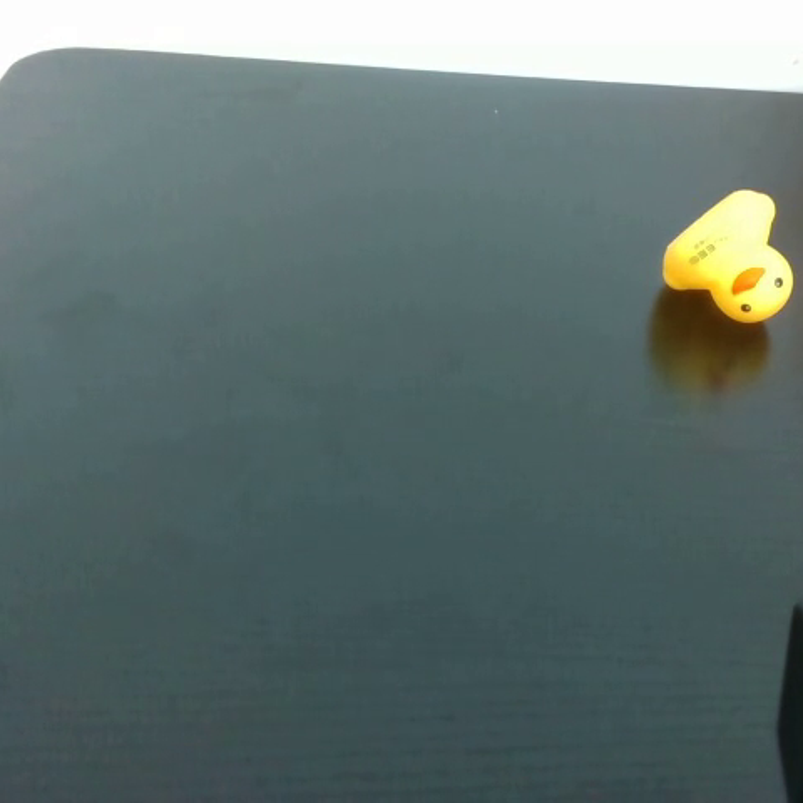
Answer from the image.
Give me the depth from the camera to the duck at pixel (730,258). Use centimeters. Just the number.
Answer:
37.8
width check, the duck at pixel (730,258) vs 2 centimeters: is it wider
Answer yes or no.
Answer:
yes
